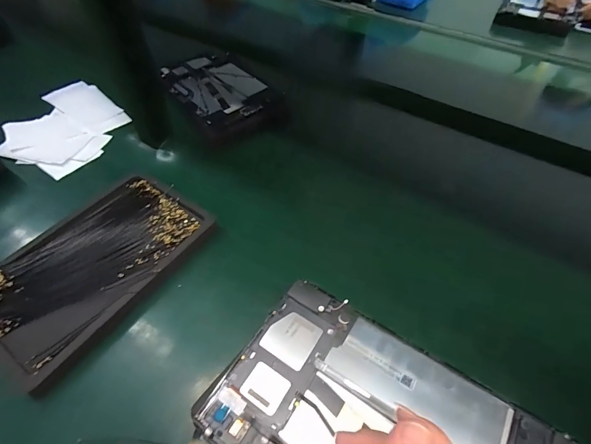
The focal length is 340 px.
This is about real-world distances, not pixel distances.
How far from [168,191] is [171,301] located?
0.143m

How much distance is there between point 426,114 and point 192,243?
0.530m

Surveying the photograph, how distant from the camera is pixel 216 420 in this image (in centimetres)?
25.0

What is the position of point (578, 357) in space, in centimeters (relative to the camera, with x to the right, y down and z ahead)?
(30.3, 14.6, 38.0)

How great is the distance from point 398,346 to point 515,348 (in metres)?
0.228

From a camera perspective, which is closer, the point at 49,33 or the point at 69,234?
the point at 69,234

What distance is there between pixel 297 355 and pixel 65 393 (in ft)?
0.734

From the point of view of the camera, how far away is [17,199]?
0.453m

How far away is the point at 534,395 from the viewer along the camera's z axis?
0.389 meters

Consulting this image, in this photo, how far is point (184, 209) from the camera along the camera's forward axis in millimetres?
430

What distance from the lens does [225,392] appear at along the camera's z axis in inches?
10.26

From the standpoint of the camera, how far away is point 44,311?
339mm

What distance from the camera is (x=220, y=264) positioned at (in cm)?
44.5

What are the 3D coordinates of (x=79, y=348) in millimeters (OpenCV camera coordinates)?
(-208, 121, 312)

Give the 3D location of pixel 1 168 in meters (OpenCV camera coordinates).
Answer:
(-0.426, -0.078, 0.464)

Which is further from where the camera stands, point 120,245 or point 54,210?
point 54,210

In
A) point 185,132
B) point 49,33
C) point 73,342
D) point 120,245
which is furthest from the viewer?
point 49,33

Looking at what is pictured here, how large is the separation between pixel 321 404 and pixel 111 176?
16.34 inches

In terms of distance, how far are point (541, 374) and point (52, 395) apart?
0.509 metres

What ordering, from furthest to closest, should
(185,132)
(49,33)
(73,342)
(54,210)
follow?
(49,33)
(185,132)
(54,210)
(73,342)

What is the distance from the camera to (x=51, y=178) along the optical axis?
1.570 ft

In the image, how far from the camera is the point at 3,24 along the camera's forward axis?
2.381ft
